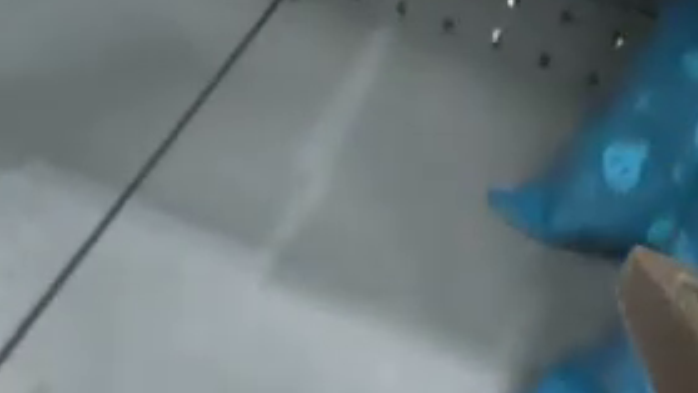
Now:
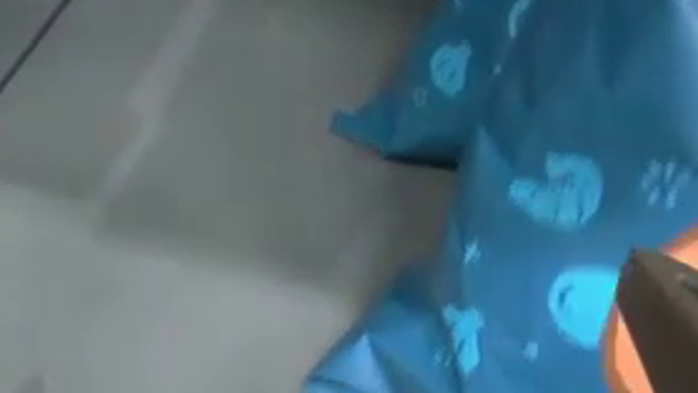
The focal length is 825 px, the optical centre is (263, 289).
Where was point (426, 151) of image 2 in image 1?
[591, 241]
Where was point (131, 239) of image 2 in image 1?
[298, 291]
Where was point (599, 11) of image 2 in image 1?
out of view
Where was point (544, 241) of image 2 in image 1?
out of view
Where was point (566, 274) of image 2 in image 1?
out of view
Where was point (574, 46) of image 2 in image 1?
out of view
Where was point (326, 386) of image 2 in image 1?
out of view
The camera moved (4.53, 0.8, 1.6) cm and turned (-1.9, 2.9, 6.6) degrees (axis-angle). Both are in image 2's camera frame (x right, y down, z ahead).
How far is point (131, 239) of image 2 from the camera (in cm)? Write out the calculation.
Same point in image 1: (298, 291)
Lens distortion: small
With the camera's turn undone = (298, 291) rotated by (1.9, -2.9, -6.6) degrees = (255, 262)
Disparity in x = 255 − 131 = 124 px
Pixels from centre = 255 − 263 = -8 px
Depth = (focal length × move right − pixels from centre × move ahead) / disparity = (825 × 4.53 − (-8) × 1.6) / 124 = (3737.25 − (-12.8)) / 124 = 3750.05 / 124 = 30.2 cm
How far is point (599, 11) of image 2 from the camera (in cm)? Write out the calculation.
Same point in image 1: out of view, so can't triangulate
Depth ≈ 18.6 cm
